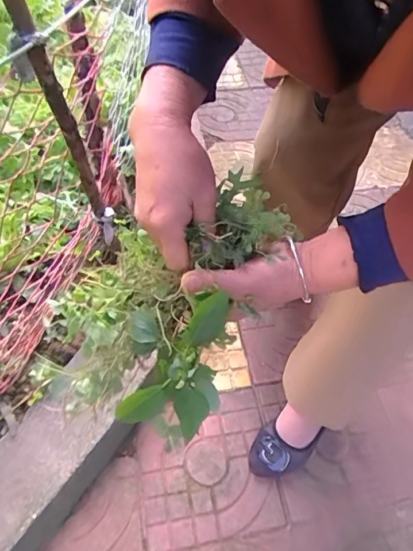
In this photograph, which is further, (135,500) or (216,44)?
(135,500)

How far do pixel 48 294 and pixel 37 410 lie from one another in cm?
19.7

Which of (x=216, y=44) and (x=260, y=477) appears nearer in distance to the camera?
(x=216, y=44)

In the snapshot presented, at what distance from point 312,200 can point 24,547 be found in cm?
69.9

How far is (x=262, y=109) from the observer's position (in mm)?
1389

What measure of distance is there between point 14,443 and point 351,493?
0.60 meters

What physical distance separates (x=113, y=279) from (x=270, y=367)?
1.906 ft

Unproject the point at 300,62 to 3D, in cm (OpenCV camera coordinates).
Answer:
(6.6, -14.9, 29.9)

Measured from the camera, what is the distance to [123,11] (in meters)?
1.33

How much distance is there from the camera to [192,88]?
37.8cm

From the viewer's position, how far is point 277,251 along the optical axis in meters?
0.41

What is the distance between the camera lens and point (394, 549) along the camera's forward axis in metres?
0.76

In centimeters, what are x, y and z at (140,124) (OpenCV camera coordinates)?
(-5.7, -13.0, 36.6)

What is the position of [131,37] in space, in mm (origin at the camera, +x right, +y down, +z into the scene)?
(-238, -754, 1340)

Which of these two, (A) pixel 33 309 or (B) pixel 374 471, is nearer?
(A) pixel 33 309

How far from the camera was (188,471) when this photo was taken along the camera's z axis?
79.1 cm

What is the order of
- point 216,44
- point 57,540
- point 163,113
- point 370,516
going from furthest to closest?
point 370,516, point 57,540, point 216,44, point 163,113

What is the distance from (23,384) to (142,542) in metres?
0.33

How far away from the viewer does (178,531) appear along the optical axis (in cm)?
73.7

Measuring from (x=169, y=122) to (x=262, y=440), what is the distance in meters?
0.64

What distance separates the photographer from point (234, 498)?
0.77m

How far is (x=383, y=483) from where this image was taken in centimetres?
82.2

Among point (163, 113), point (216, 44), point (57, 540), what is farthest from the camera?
point (57, 540)
